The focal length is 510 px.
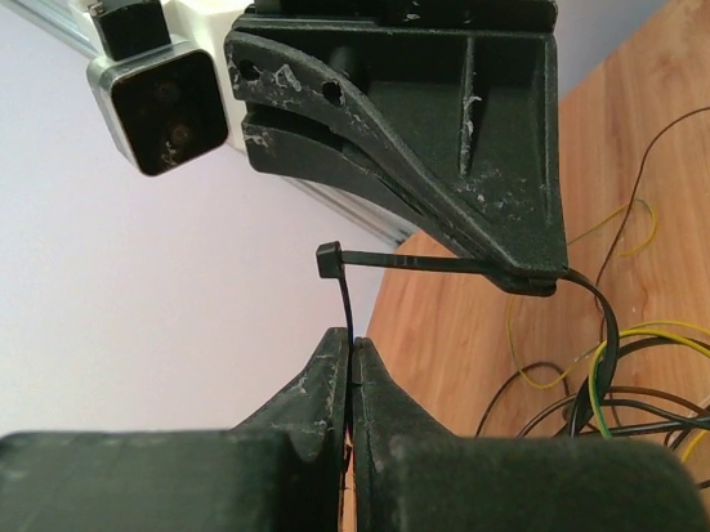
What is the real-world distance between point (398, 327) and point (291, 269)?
0.215 meters

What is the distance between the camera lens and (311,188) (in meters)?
0.898

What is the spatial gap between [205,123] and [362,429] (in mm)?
167

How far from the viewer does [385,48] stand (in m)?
0.157

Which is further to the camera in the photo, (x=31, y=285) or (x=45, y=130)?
(x=45, y=130)

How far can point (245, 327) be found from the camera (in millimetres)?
712

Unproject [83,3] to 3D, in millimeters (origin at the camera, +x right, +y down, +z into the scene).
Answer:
(-100, -97, 185)

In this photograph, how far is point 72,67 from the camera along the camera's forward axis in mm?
793

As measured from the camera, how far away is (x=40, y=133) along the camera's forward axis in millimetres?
709

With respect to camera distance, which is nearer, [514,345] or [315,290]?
[514,345]

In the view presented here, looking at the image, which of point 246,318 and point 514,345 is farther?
point 246,318

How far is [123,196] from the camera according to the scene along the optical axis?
0.722 m

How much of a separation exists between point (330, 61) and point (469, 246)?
7.6cm

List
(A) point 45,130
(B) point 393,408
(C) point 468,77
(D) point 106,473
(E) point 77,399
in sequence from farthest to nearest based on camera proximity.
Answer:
(A) point 45,130
(E) point 77,399
(C) point 468,77
(B) point 393,408
(D) point 106,473

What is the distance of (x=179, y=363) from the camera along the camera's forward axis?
64.2 cm

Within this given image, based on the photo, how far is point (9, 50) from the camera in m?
0.752

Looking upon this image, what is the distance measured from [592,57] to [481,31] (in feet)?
1.850

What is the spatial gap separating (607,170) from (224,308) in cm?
50.8

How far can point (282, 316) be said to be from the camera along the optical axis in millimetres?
752

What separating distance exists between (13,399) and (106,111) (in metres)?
0.491

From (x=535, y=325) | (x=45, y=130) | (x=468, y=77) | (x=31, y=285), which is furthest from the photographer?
(x=45, y=130)

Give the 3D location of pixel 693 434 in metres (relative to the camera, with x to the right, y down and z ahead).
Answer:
(0.174, 0.087, 0.255)

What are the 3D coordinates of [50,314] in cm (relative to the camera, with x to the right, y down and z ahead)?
(-36.6, 5.9, 59.6)
